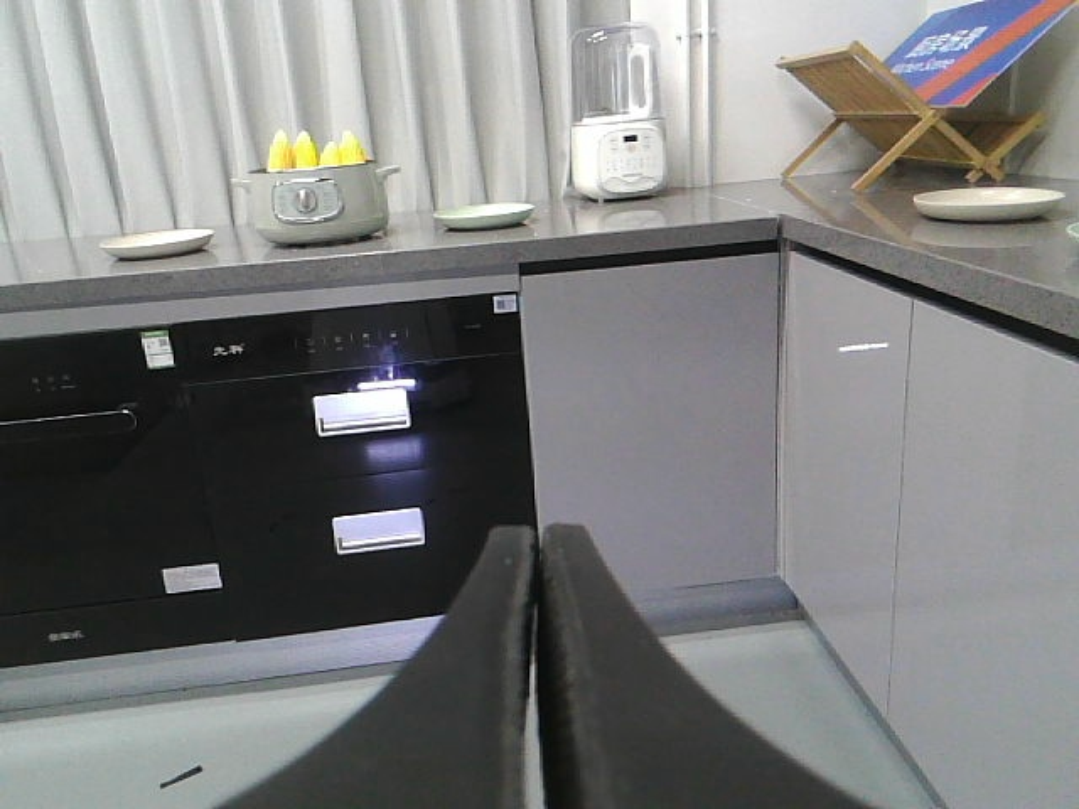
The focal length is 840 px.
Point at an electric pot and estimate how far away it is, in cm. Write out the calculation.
Location: (327, 203)
Opposite edges: (252, 209), (385, 199)
Span in the image = sqrt((385 - 252)**2 + (209 - 199)**2) = 133 px
Real span ~ 23.6 cm
Depth = focal length * real span / span in the image = 840 * 23.6 / 133 = 149.1 cm
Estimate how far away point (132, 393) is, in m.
1.451
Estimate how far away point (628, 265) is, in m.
1.463
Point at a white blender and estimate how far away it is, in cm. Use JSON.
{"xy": [616, 142], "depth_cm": 181.1}
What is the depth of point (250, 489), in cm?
153.2
